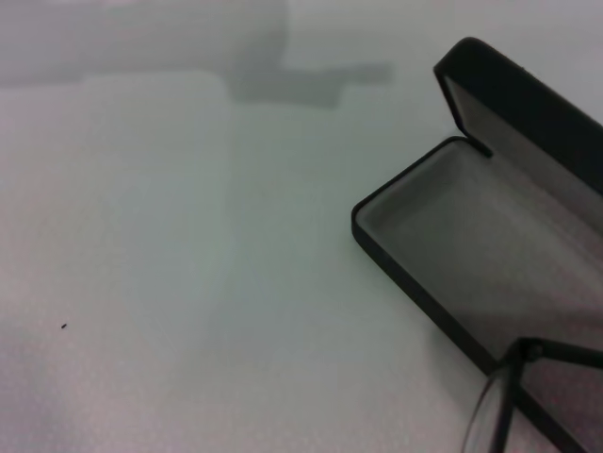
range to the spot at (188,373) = 22.9 cm.
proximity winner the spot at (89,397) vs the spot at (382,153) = The spot at (89,397).
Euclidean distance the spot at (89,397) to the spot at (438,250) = 15.1 cm.
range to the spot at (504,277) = 22.8 cm.
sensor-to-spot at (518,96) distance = 17.9 cm.
